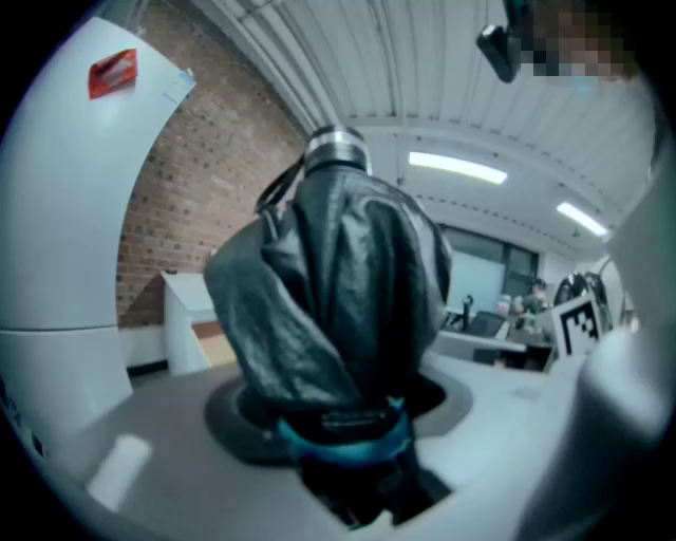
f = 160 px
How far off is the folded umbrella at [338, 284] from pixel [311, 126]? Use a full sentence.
The segment joining pixel [311, 126] and the folded umbrella at [338, 284] has a length of 2.15 m.
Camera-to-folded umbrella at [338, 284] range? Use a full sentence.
Looking through the camera, the folded umbrella at [338, 284] is about 0.06 m away.
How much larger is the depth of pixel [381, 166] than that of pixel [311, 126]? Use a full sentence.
Behind pixel [311, 126], at a greater camera distance, sits pixel [381, 166], by 1.02 m.
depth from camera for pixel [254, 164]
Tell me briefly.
Along the camera's viewing axis, pixel [254, 164] is 1.13 m out.
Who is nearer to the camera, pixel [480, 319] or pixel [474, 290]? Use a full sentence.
For pixel [480, 319] versus pixel [474, 290], closer to the camera is pixel [480, 319].
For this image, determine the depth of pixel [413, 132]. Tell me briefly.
Looking through the camera, pixel [413, 132] is about 1.39 m away.
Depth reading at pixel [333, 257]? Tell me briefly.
The camera depth at pixel [333, 257] is 0.06 m.
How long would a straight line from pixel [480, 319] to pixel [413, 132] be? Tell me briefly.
Going straight from pixel [480, 319] to pixel [413, 132] covers 2.50 m.
